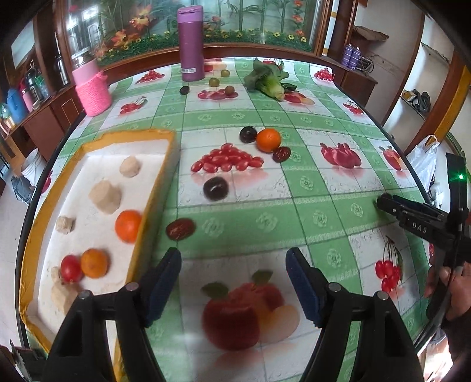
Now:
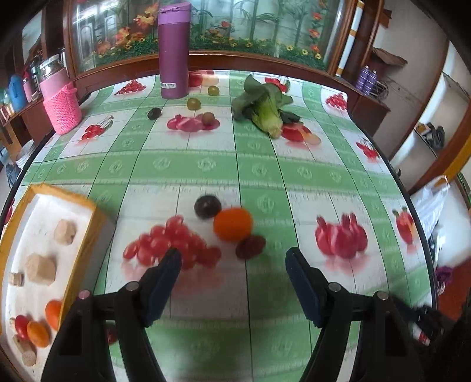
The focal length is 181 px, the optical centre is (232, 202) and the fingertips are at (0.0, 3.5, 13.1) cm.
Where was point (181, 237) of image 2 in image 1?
[233, 153]
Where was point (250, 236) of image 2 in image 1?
[280, 148]
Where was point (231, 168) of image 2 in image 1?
[256, 117]
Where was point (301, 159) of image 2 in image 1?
[301, 112]
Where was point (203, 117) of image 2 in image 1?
[226, 89]
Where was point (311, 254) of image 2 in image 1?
[321, 162]
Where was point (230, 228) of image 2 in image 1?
[268, 140]
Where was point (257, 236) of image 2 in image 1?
[284, 148]
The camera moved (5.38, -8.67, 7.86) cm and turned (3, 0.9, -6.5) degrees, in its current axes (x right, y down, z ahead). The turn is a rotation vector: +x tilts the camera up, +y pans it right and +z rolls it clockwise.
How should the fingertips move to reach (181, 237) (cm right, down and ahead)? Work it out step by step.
Same point in image 1: (233, 153)
Lens distortion: small
Without the rotation = (233, 153) rotated by (-3, -0.9, 6.5) degrees = (235, 163)
Shift in y = 163 - 237 = -74 px
Pixels from centre = 163 - 202 = -39 px
Depth = (focal length × move down - pixels from centre × move ahead) / shift = (181 × (-8.67) - (-39) × 7.86) / (-74) = (-1569.27 - (-306.54)) / (-74) = -1262.73 / (-74) = 17.1 cm
Right of the camera ≈ -5.0 cm
Down from the camera ≈ 3.4 cm
Offset = (right, down, depth) - fingertips = (-5.0, 3.4, 17.1) - (0.0, 3.5, 13.1) = (-5.0, -0.1, 4.0) cm
Between the fingers? no
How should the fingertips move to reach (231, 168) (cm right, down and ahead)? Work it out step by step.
Same point in image 1: (256, 117)
Lens distortion: too large to triangulate
Estimated depth ≈ 22.3 cm
Right of the camera = (x - centre x) × depth / focal length = (231 - 232) × 22.3 / 181 = -0.1 cm
Down from the camera = (y - centre y) × depth / focal length = (168 - 202) × 22.3 / 181 = -4.2 cm
Offset = (right, down, depth) - fingertips = (-0.1, -4.2, 22.3) - (0.0, 3.5, 13.1) = (-0.1, -7.7, 9.2) cm
Between the fingers? no
